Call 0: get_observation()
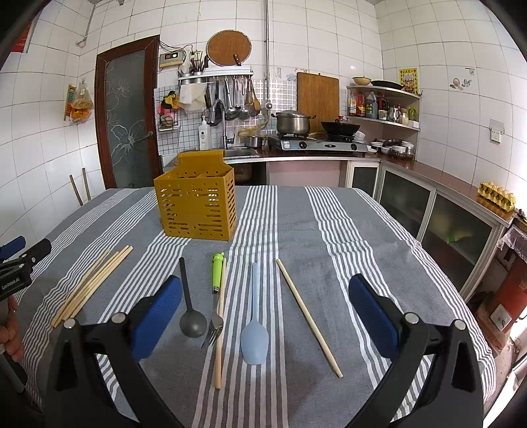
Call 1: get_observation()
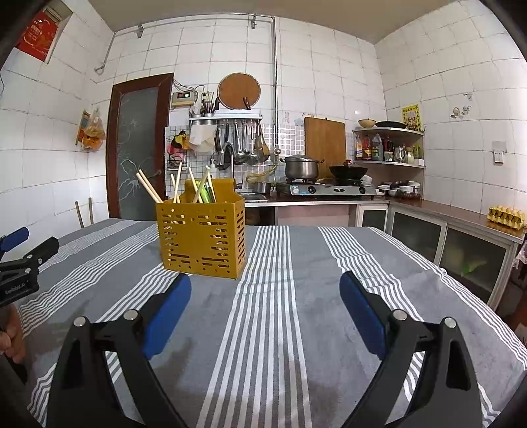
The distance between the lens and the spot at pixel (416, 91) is 51 inches.
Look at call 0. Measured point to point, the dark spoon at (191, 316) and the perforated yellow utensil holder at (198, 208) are 8 inches apart.
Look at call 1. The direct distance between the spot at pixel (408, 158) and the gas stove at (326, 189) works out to 38 inches.
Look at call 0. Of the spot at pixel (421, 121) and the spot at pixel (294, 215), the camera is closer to the spot at pixel (294, 215).
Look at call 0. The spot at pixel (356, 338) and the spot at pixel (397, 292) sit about 4 inches from each other.
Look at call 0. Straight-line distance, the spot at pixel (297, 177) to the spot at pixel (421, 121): 54 inches.
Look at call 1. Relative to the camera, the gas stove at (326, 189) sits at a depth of 51 inches.
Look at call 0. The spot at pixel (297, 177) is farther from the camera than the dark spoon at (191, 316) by 43 inches.
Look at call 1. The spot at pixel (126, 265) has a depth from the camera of 13 inches.
